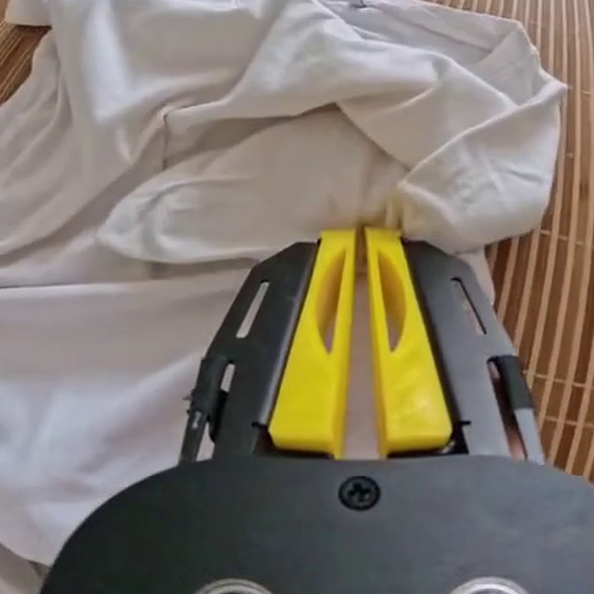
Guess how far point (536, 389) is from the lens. The depth is 0.176 meters.
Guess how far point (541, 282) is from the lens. The depth is 0.188 meters.
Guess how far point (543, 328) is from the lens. The depth is 0.184 meters.
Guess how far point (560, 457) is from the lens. The depth is 0.168 meters.
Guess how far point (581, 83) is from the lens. The depth is 0.195 meters.
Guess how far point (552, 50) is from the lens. The depth is 0.204 meters.
